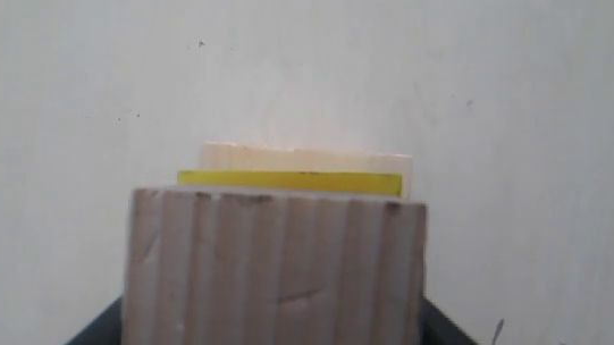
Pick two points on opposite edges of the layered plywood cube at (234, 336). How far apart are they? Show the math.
True size ≈ 4.8 cm
Endpoints: (124, 332), (415, 343)
Size in pixels = sqrt((415 - 124)^2 + (343 - 332)^2) = 291 px
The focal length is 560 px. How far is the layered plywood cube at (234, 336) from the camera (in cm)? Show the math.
Depth = focal length * true size / size in pixels = 560 * 4.8 / 291 = 9.2 cm
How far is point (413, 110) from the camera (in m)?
0.283
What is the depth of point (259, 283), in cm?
8.8
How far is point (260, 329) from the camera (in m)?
0.087
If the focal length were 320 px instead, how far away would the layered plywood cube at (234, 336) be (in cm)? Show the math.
Depth = focal length * true size / size in pixels = 320 * 4.8 / 291 = 5.3 cm
